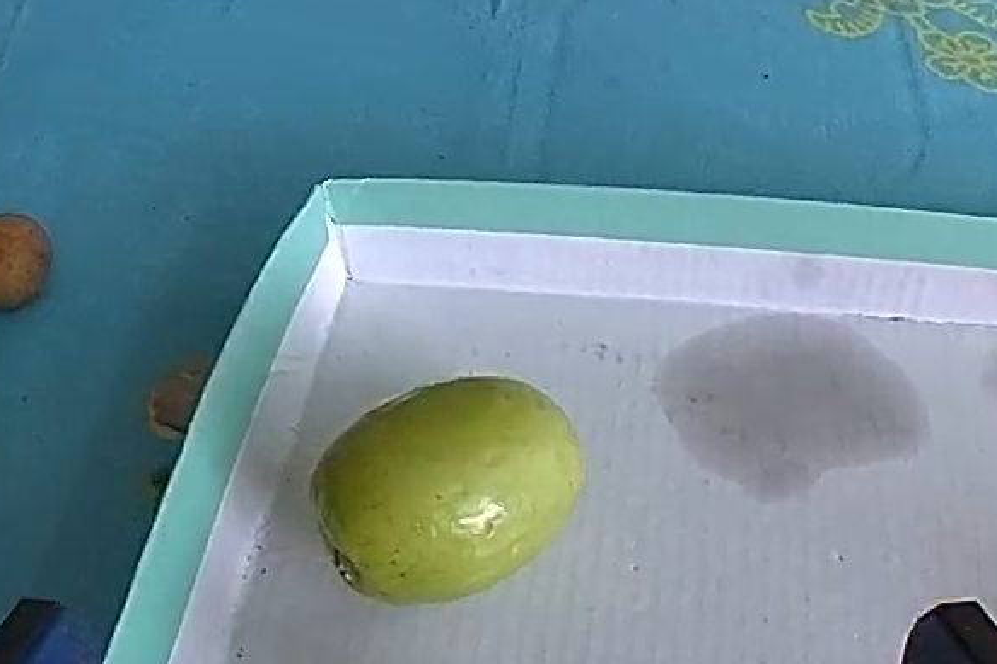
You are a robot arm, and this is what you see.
- To get the small tan fruit near (x=7, y=253) over to the green fruit near (x=444, y=492), would it have to go right or left in the image?
= right
- Judging by depth from the camera, is the green fruit near (x=444, y=492) farther or closer than the small tan fruit near (x=7, y=253)?
= closer
- Looking at the gripper camera image, is the green fruit near (x=444, y=492) wider than 2.3 centimeters? Answer yes or no.
= yes
- Looking at the picture, is the green fruit near (x=444, y=492) down or up from the small tan fruit near (x=7, y=253)? Just say which.
= down
